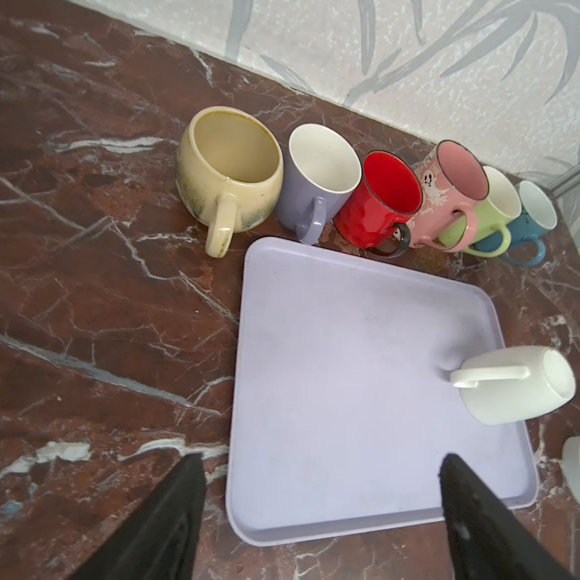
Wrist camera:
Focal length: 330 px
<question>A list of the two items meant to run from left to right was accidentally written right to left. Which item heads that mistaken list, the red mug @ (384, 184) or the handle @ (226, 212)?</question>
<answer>The red mug.</answer>
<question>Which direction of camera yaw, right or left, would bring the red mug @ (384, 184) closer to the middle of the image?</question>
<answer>Right.</answer>
